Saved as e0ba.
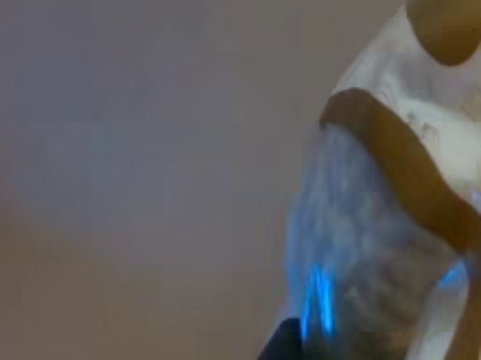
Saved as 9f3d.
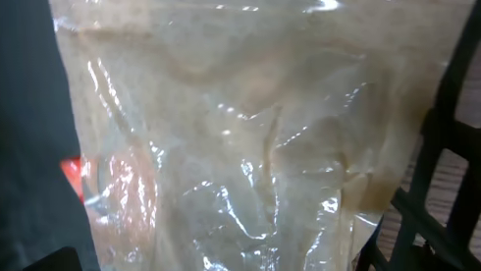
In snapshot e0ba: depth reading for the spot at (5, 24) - 25.3 centimeters
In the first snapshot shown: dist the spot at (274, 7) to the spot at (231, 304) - 12.2 centimeters
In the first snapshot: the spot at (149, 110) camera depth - 26.0 centimeters
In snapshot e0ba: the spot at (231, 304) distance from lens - 29.4 centimeters
